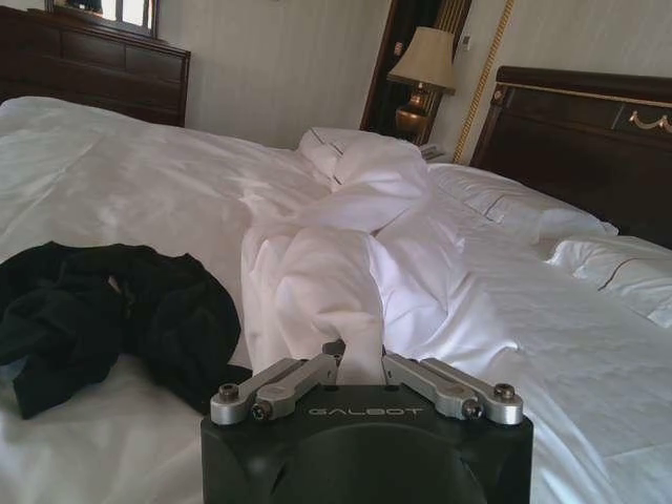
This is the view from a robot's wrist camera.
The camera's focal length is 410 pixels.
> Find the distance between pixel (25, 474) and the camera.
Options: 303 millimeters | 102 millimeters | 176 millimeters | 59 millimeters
303 millimeters
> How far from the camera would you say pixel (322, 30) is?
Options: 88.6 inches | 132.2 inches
132.2 inches
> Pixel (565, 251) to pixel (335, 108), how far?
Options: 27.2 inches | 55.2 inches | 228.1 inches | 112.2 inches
112.2 inches
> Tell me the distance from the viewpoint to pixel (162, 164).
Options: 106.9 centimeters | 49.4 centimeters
106.9 centimeters
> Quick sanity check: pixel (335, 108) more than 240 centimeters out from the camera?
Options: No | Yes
Yes
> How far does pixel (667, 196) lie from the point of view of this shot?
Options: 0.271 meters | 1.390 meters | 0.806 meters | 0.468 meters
1.390 meters
